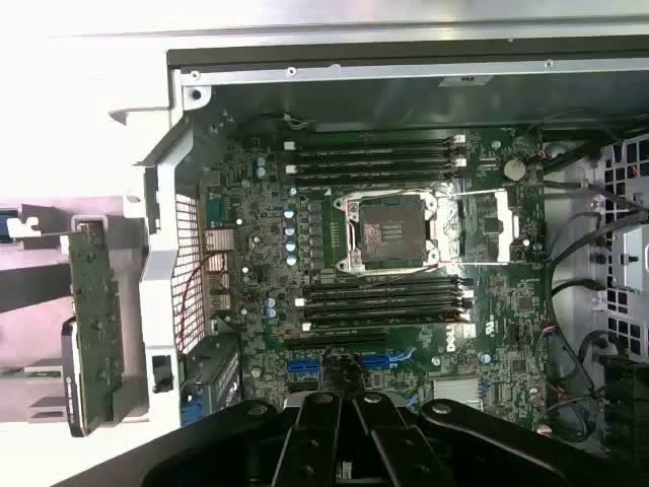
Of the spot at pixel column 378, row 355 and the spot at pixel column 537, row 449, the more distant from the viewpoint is the spot at pixel column 378, row 355.
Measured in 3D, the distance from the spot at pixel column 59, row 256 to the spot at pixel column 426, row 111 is 14 inches.
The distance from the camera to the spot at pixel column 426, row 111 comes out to 12 inches.
